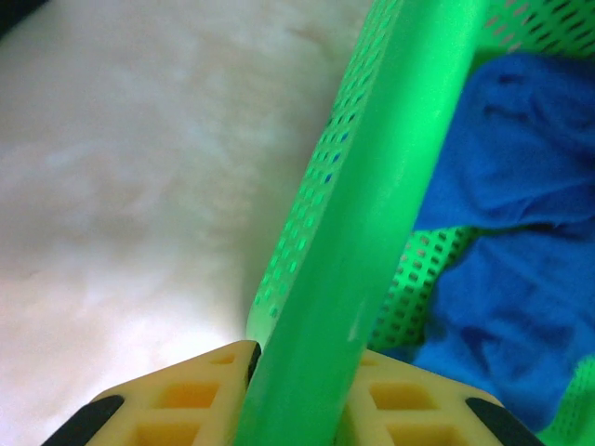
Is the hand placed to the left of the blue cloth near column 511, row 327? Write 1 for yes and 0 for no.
1
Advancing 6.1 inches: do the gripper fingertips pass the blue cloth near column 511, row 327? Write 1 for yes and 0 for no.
1
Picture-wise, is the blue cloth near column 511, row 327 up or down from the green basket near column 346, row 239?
Down
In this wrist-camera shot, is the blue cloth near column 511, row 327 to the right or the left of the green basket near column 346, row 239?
Right
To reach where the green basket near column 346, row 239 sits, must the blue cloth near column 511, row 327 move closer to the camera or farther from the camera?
Closer
